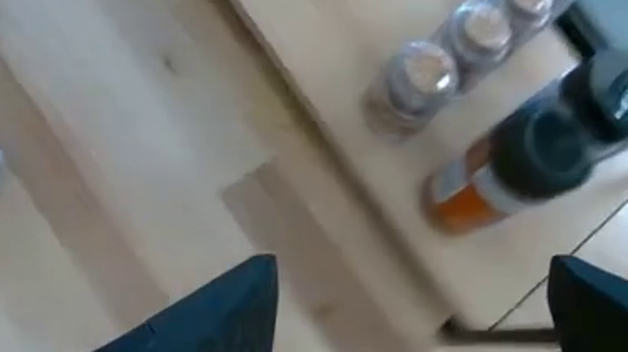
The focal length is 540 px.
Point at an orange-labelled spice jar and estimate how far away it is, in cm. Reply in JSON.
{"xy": [527, 163], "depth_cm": 23.0}
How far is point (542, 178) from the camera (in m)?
0.230
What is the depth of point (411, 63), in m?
0.282
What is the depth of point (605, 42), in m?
0.457
